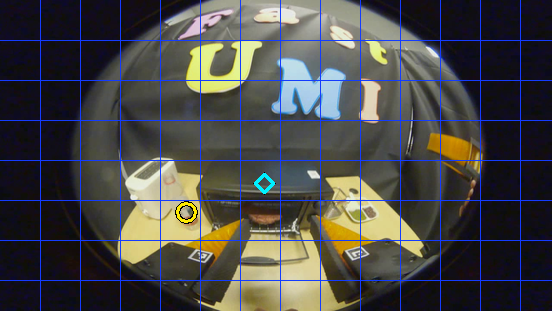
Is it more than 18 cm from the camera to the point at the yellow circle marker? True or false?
true
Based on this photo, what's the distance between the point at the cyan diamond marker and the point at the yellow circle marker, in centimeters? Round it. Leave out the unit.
24
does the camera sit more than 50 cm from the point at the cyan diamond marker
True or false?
false
